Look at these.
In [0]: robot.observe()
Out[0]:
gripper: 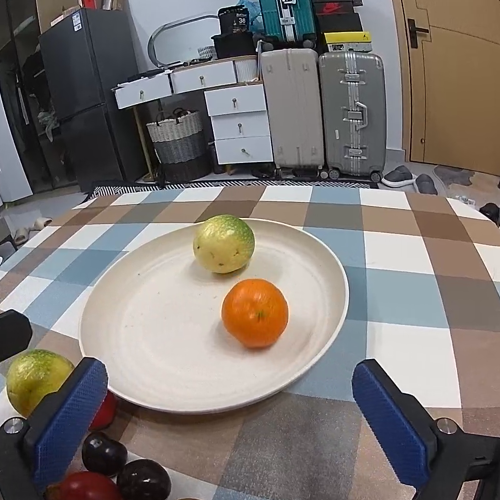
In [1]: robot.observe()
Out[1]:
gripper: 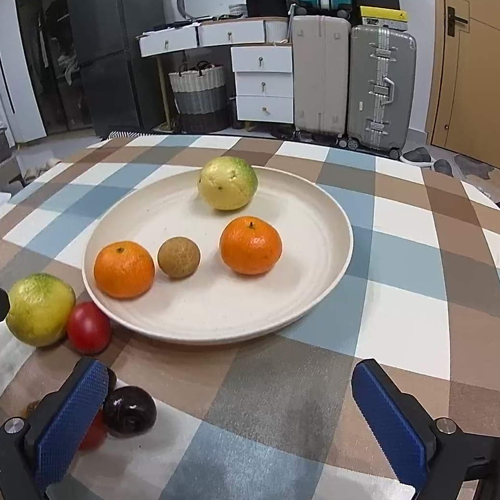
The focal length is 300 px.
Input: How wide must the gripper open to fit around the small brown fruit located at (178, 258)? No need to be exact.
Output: About 31 mm.
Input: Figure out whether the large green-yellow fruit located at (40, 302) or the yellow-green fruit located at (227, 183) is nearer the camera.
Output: The large green-yellow fruit.
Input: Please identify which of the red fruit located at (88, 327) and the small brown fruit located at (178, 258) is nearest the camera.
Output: The red fruit.
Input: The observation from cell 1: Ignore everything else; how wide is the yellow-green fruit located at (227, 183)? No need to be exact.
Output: About 56 mm.
